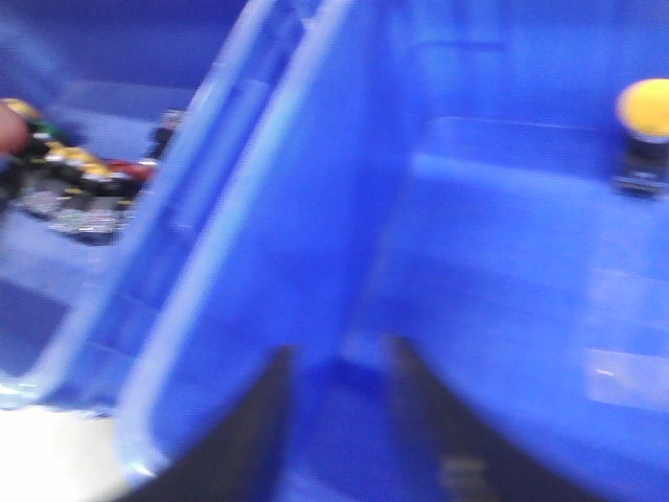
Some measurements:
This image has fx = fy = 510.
How long is a straight line from the fingertips to the yellow button at (644, 99)?
1. 268 mm
2. 531 mm
3. 1055 mm
4. 2095 mm
1. 268 mm
